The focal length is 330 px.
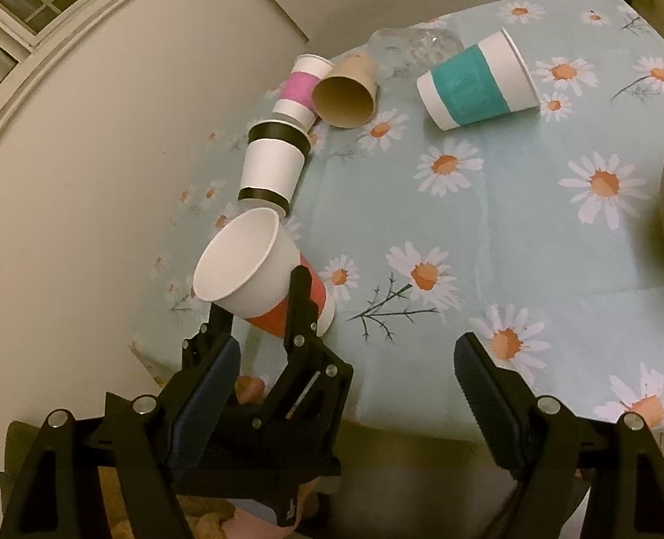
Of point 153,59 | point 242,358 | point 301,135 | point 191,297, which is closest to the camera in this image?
point 242,358

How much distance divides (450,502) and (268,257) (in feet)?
1.852

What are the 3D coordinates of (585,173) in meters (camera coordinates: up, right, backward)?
(0.066, 0.179, -0.176)

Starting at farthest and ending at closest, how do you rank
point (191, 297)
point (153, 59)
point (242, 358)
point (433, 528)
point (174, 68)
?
1. point (174, 68)
2. point (153, 59)
3. point (433, 528)
4. point (191, 297)
5. point (242, 358)

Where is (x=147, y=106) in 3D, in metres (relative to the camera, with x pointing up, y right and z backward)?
(0.482, -0.564, -0.802)

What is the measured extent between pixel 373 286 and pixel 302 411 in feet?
0.364

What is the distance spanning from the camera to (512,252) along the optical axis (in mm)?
194

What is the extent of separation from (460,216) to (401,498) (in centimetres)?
56.3

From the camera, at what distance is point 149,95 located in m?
0.803

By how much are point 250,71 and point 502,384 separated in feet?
4.601

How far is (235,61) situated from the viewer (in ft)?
3.528

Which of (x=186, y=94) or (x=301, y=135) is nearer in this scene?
(x=301, y=135)

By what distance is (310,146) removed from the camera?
14.22 inches

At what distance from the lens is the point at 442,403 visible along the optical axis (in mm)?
184

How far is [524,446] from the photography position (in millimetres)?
61

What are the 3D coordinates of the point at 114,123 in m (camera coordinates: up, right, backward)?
(0.398, -0.617, -0.720)

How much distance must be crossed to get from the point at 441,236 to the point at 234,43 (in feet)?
4.281

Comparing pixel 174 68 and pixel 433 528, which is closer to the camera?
pixel 433 528

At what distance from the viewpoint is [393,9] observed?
551 millimetres

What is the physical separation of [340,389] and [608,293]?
16.9cm

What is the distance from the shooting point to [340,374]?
0.177 metres

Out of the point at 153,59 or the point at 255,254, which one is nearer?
the point at 255,254

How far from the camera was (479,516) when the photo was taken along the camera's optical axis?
1.371 feet
